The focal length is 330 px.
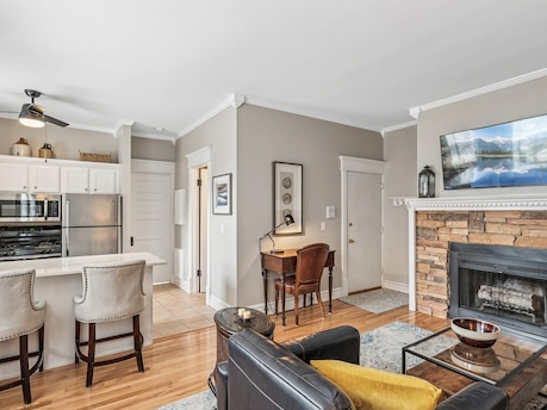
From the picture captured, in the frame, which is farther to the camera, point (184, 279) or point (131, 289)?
point (184, 279)

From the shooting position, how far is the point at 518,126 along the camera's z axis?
3.33 metres

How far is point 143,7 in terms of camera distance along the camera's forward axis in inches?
88.7

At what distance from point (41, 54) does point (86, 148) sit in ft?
8.43

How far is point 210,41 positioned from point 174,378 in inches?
108

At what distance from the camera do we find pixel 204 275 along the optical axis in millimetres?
5169

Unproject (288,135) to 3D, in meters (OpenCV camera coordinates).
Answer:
(0.21, -0.93, 4.40)

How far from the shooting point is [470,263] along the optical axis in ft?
12.3

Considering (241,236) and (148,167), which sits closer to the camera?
(241,236)

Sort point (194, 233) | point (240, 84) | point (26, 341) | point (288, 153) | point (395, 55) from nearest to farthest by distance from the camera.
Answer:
point (26, 341), point (395, 55), point (240, 84), point (288, 153), point (194, 233)

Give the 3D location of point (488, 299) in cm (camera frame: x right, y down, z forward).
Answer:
(243, 108, 367)

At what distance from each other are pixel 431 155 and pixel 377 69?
151 cm

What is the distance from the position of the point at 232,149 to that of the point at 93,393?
2764 mm

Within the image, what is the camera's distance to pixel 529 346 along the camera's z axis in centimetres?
229

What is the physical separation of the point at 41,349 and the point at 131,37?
2.59 m

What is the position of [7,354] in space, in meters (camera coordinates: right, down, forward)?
(-2.04, 1.15, 2.51)

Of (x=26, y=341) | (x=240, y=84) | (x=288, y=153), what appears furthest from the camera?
(x=288, y=153)

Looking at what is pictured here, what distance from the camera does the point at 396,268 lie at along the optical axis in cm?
525

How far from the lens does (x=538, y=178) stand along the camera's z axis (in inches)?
127

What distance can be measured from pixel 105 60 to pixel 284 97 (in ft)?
6.31

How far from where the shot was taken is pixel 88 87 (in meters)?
3.68

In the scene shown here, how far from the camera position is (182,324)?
12.3 feet

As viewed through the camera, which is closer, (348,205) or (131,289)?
(131,289)
